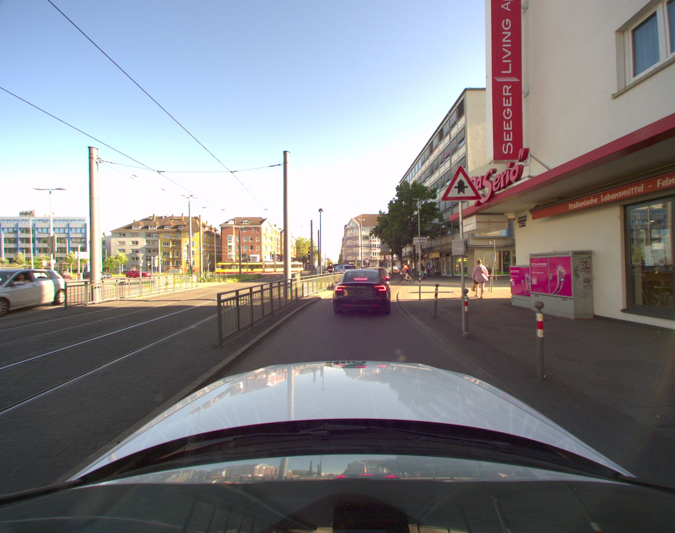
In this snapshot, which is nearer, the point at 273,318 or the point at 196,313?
the point at 273,318

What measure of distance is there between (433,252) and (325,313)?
89.9 feet

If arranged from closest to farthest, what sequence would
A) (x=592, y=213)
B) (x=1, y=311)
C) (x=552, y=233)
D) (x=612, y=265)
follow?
(x=612, y=265) → (x=592, y=213) → (x=552, y=233) → (x=1, y=311)

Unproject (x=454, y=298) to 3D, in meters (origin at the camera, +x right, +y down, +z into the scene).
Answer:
(4.89, 1.43, 11.03)

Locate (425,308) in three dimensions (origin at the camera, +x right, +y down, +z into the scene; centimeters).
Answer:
(282, 146, 857)

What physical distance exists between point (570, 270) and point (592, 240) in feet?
2.97

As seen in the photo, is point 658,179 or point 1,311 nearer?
point 658,179

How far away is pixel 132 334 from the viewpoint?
5.41 m

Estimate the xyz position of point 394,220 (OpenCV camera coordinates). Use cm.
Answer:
(678, -568, 3259)

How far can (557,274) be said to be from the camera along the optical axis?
22.3 feet

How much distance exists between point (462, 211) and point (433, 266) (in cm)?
2382

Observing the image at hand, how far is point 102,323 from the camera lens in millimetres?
6518

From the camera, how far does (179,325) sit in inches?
249

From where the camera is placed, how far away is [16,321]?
23.0 ft

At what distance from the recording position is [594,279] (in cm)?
632

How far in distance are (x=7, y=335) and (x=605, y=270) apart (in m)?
13.8

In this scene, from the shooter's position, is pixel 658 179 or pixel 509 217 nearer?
pixel 658 179

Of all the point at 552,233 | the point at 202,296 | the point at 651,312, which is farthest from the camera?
the point at 202,296

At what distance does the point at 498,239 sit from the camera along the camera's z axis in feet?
86.4

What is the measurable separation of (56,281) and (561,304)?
18190mm

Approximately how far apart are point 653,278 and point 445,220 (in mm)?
27118

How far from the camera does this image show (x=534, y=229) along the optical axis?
8.20 meters

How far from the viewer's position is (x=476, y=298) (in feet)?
35.6
